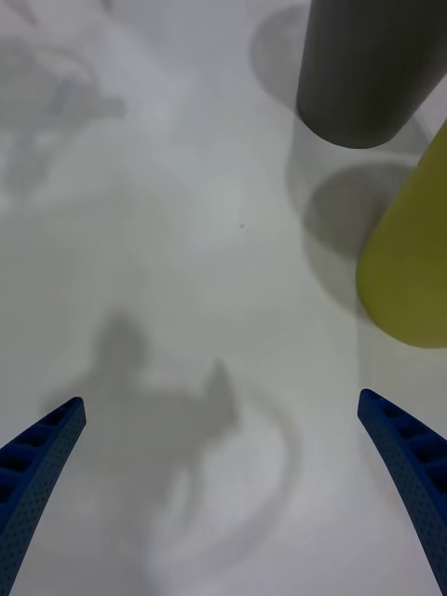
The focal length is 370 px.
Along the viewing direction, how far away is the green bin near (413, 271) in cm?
30.8 centimetres

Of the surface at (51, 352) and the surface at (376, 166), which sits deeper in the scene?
The surface at (376, 166)

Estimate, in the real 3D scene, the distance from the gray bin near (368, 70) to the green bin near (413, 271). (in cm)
22.9 centimetres

